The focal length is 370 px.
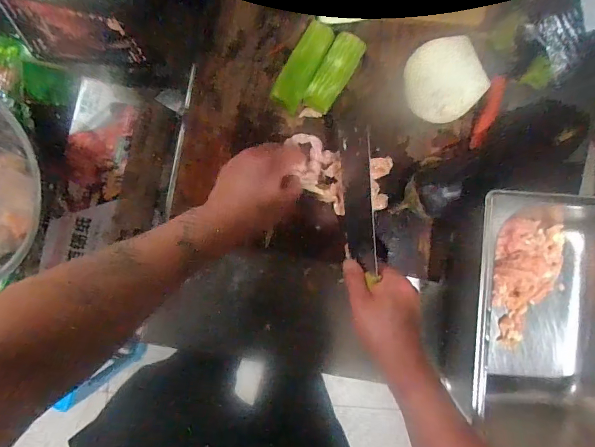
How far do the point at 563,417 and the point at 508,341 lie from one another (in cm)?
13.7

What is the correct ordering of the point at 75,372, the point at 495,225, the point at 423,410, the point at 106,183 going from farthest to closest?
1. the point at 106,183
2. the point at 495,225
3. the point at 423,410
4. the point at 75,372

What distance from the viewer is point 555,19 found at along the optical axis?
46.8 cm

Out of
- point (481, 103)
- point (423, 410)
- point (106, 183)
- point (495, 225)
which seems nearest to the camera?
point (423, 410)

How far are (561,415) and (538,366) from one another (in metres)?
0.077

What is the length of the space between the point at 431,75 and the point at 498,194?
0.180 meters

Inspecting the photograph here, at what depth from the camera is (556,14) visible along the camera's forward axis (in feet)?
1.526

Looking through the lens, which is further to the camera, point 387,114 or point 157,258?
point 387,114

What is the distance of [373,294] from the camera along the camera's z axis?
1.301ft

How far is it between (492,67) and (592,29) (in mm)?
116

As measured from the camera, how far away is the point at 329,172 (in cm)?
49.6

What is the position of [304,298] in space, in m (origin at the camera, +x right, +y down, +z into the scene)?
(0.009, 0.096, 0.479)

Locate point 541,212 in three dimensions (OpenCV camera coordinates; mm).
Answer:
(347, -16, 534)

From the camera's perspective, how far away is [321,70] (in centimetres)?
47.1

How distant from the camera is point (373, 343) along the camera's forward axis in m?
0.391

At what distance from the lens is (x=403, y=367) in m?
0.375

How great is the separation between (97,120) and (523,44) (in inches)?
21.69

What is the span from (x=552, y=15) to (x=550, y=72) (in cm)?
6.7

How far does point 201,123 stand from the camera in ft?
1.624

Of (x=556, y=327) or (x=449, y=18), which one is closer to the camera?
(x=449, y=18)

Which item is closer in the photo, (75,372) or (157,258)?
(75,372)

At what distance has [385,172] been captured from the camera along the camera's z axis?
500 millimetres

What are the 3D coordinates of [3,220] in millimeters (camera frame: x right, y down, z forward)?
(-340, -3, 433)
